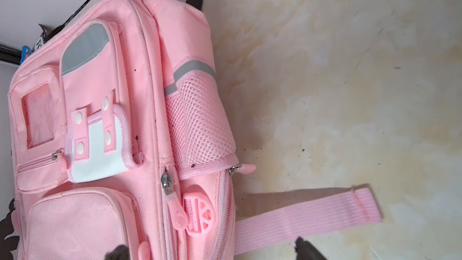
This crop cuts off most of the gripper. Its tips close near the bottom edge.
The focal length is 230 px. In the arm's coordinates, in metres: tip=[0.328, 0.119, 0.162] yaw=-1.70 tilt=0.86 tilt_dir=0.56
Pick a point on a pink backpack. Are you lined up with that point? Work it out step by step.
Pink backpack: pixel (126, 163)
Spot straight below the gripper: (306, 209)
Offset right in the picture ≈ -0.131 m
Offset up in the picture ≈ 0.038 m
Picture right, in the arm's axes = (cos(yaw), sin(yaw)) = (cos(-1.70), sin(-1.70)) = (-0.129, -0.992)
Picture up, in the arm's axes = (-sin(yaw), cos(yaw)) = (0.992, -0.129)
Move = offset right · picture right + offset up · picture up = -0.131 · (-0.129, -0.992) + 0.038 · (0.992, -0.129) = (0.055, 0.125) m
New position = tip + move = (0.328, 0.119) + (0.055, 0.125) = (0.383, 0.244) m
Length of the move = √(0.055² + 0.125²) = 0.137 m
Lined up (within 0.02 m)? 0.137 ≥ 0.02, so no
